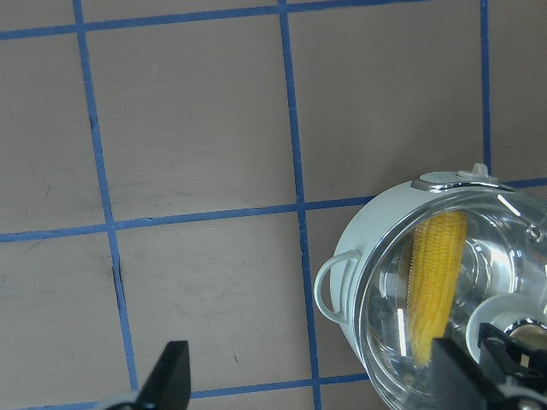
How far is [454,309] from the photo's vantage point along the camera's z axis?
1.569 ft

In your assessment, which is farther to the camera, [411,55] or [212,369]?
[212,369]

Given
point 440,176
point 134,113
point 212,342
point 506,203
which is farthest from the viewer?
point 212,342

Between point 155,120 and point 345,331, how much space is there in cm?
32.9

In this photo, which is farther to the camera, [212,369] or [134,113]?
[212,369]

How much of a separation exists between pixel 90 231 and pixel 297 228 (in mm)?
260

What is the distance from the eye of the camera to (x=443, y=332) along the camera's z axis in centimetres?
44.0

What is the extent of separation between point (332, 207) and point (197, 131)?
0.192 meters

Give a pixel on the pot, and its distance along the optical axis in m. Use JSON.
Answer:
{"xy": [376, 255], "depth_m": 0.371}

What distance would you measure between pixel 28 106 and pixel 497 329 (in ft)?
1.787

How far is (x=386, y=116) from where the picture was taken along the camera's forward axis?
1.600ft

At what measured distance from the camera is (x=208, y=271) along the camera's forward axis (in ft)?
1.658

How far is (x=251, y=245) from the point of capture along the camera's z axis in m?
0.503

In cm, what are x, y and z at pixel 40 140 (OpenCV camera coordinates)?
(-28.6, -7.7, 47.7)

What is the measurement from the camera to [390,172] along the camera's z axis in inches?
19.56

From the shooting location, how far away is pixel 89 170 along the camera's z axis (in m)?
0.484

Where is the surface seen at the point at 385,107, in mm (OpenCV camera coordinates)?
(133, -120, 486)

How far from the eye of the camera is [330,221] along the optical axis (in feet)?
1.648
